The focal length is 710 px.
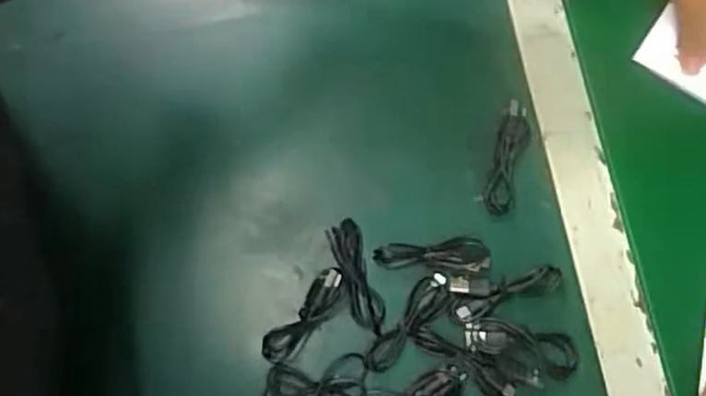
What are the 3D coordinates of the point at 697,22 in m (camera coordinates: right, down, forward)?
(0.227, -0.116, 0.465)

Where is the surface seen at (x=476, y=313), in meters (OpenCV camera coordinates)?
(0.081, 0.076, 0.463)

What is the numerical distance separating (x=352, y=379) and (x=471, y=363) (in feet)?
0.26

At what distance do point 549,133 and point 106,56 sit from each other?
34.9 cm

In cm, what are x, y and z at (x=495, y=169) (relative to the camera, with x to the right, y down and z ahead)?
(9.7, -1.9, 48.3)

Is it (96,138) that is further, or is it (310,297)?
(96,138)

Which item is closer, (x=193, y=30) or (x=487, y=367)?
(x=487, y=367)

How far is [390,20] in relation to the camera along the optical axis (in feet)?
1.78

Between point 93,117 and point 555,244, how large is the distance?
0.38m

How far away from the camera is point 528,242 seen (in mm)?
482

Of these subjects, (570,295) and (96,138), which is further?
(96,138)

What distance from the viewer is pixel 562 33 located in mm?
514

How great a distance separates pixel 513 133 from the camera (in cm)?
48.7

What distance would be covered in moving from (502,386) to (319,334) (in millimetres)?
124

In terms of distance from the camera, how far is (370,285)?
47.8cm

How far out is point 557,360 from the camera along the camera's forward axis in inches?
18.17

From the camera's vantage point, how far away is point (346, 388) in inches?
18.06

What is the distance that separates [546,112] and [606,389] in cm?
19.0

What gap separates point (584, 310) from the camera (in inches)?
18.35

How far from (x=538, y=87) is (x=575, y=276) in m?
0.14

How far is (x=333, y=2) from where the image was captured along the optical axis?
547 millimetres
